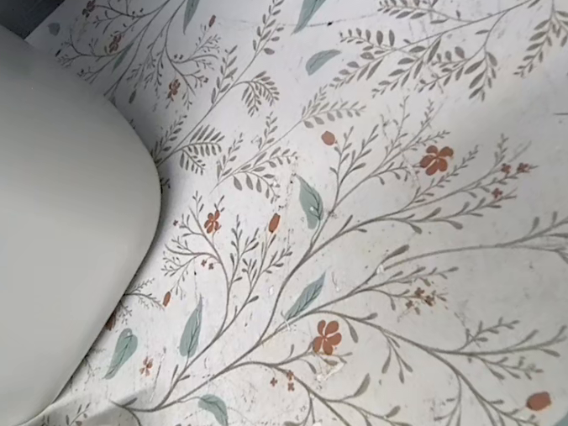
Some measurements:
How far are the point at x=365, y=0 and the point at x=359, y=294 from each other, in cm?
15.2
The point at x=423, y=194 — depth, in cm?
24.9
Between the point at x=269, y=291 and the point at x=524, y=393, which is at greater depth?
point at x=269, y=291
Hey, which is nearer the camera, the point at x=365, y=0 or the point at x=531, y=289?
point at x=531, y=289
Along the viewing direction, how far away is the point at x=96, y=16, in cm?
50.6
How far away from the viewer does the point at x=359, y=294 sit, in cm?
25.4
